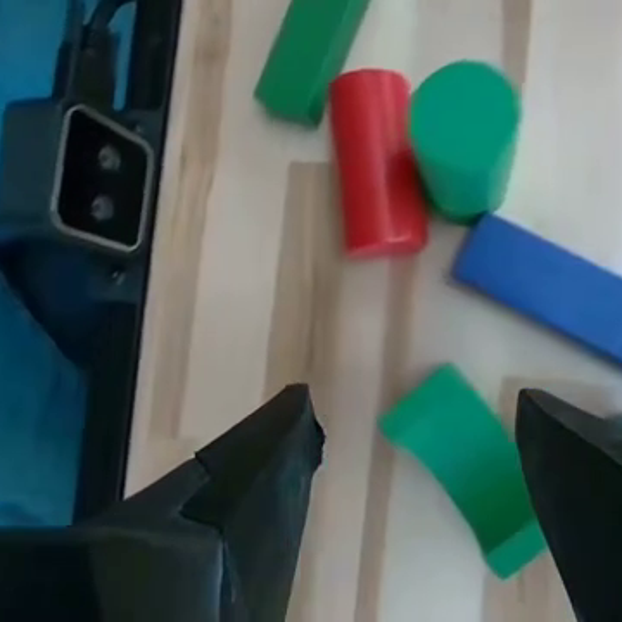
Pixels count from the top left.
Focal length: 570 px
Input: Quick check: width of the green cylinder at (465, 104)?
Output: About 1.1 inches across.
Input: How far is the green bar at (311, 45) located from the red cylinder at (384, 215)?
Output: It comes to 2.9 inches.
